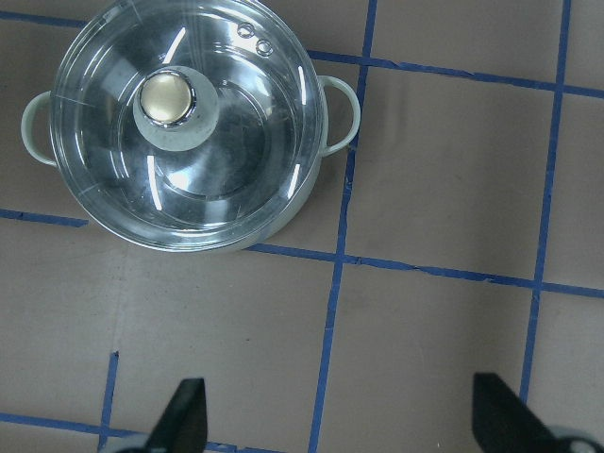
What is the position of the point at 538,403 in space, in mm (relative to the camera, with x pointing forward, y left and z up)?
(516, -277, -209)

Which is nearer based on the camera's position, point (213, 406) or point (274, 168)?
point (274, 168)

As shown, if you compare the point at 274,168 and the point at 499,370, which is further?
the point at 499,370

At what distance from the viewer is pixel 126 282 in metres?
0.521

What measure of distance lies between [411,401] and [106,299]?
380mm

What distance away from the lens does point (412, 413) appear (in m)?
0.516

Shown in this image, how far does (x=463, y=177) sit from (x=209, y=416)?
0.413 meters

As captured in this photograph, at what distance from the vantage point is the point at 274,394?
1.696 ft

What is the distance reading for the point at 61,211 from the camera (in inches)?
20.61

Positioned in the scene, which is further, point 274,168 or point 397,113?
point 397,113

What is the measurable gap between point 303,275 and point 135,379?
0.233 metres

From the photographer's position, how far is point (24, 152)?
1.725 ft

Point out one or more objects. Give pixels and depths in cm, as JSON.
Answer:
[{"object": "lid", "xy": [236, 142], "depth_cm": 48.2}]

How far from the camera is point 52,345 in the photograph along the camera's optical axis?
0.519 m

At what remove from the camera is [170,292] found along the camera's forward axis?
0.520 m

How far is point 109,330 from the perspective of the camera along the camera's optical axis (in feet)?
1.703

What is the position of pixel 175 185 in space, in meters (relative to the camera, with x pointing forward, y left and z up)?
(0.476, 0.140, 0.045)

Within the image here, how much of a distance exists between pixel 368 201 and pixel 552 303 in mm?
249
